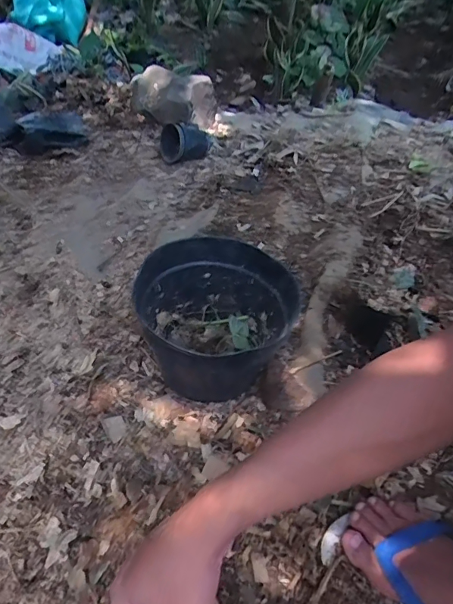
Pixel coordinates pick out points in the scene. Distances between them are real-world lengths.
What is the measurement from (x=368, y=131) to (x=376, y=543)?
1.112 meters

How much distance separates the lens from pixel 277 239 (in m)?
0.945

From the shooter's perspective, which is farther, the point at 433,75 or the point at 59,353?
the point at 433,75

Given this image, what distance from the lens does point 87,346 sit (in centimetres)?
68.6

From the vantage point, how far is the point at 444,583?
1.461 ft

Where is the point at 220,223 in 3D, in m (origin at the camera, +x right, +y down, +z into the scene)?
(-0.014, -0.176, 0.979)

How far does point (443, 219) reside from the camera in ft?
3.011

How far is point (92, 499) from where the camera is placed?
1.595 ft

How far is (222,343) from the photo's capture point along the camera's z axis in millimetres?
638

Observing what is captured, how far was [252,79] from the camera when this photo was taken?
8.143 feet

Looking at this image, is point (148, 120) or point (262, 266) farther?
point (148, 120)

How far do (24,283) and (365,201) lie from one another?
0.762m

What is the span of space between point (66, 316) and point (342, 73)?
70.95 inches

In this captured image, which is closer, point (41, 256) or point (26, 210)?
point (41, 256)

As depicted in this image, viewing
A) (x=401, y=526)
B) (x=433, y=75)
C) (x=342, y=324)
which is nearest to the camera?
(x=401, y=526)

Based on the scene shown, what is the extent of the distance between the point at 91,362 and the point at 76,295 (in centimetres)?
18.6

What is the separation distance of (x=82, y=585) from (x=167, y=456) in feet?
0.502

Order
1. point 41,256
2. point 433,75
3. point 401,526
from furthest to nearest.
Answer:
point 433,75 > point 41,256 > point 401,526

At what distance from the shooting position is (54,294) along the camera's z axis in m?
0.790

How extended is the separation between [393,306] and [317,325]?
0.131 m

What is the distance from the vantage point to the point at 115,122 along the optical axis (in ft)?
4.520

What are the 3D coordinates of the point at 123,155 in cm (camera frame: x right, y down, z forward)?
(-29.4, -41.9, 124.7)

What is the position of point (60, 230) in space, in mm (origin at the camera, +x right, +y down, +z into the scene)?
(-363, -157, 957)
